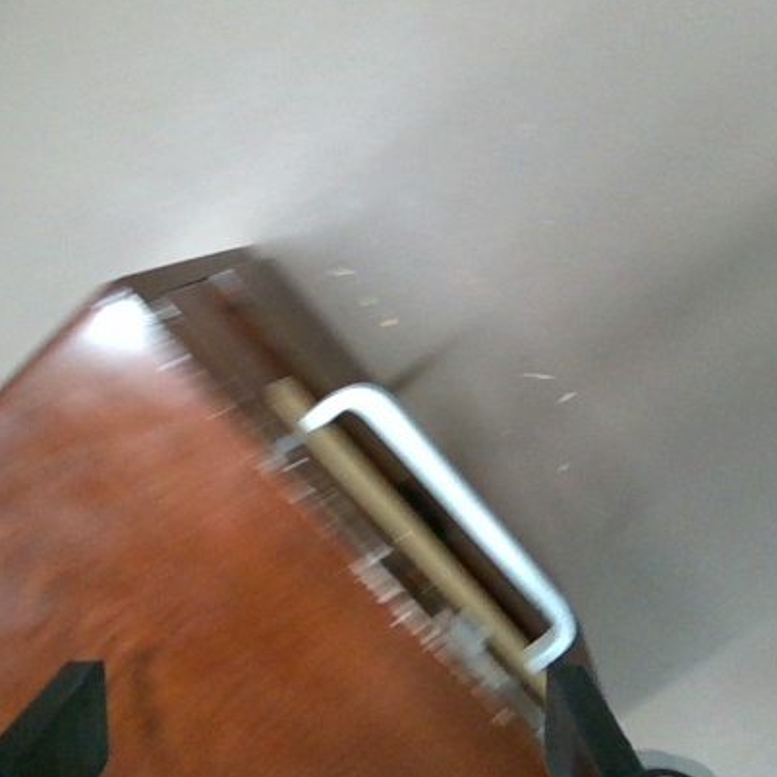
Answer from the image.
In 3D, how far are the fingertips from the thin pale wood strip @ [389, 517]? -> 17.2 centimeters.
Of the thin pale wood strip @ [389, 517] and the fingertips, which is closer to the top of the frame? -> The thin pale wood strip @ [389, 517].
